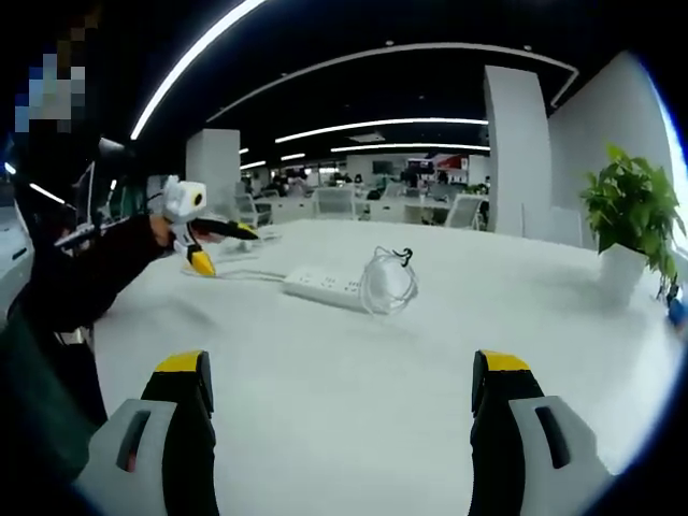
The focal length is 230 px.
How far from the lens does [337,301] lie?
13.86 inches

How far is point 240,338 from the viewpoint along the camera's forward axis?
272 millimetres

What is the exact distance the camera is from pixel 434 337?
0.871ft

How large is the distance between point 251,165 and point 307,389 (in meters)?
5.906

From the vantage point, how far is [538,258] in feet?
1.698

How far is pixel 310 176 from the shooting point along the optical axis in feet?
16.398

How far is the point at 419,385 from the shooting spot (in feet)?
0.632

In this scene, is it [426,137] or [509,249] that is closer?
[509,249]

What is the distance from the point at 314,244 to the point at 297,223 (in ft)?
1.536

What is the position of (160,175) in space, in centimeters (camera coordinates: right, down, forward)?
(-479.0, -210.9, 425.4)

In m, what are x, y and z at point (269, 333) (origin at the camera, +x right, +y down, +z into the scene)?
(-0.101, 0.105, 0.286)

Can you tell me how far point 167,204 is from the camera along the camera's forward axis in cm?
29.6

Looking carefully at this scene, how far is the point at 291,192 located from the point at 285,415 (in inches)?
196.58

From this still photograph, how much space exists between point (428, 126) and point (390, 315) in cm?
543.6

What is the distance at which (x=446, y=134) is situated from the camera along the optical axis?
4316 mm

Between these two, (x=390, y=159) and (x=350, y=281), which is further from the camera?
(x=390, y=159)

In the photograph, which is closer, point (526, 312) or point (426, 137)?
point (526, 312)
